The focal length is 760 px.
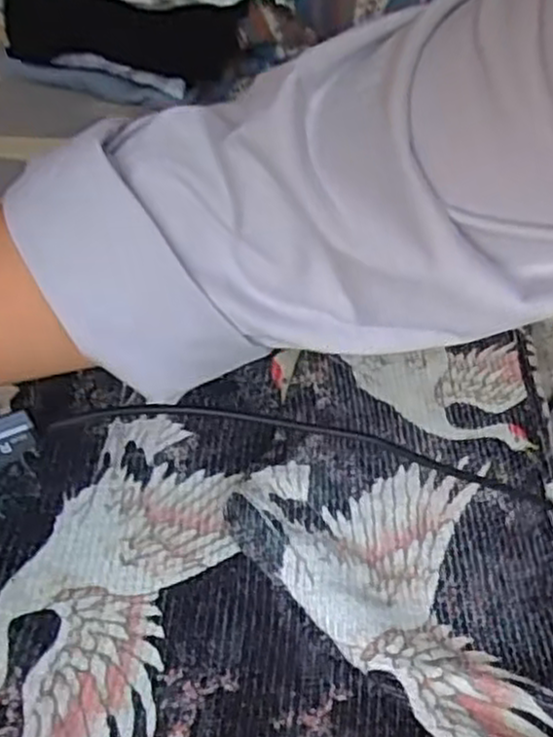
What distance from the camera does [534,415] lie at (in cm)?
49.6

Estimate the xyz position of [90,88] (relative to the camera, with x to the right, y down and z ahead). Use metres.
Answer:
(-0.201, -0.302, 0.978)

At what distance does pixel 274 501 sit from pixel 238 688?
0.115 meters

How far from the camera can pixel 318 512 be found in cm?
46.1

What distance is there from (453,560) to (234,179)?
0.883 feet

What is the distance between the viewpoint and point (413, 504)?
474 mm

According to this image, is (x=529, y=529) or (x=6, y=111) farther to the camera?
(x=6, y=111)

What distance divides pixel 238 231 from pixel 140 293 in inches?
1.74

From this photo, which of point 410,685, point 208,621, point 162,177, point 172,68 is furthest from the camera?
point 172,68

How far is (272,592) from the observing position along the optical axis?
0.447m

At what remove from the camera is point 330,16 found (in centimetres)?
84.8

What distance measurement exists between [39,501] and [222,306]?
257mm

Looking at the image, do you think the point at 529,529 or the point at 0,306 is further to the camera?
the point at 529,529

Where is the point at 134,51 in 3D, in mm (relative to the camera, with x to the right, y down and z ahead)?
(-137, -315, 896)

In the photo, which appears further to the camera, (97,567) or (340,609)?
(97,567)

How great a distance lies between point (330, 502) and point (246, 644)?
0.103 m

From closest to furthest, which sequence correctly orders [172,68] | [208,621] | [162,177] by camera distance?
[162,177] → [208,621] → [172,68]

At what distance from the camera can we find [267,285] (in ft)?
1.028

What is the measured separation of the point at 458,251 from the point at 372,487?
25.4 cm

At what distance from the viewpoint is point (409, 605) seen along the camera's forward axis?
0.418 meters

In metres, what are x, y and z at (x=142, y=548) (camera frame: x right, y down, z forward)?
(-0.082, 0.114, 0.471)

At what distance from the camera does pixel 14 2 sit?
0.958 meters

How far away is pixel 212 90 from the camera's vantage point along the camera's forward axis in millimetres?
922
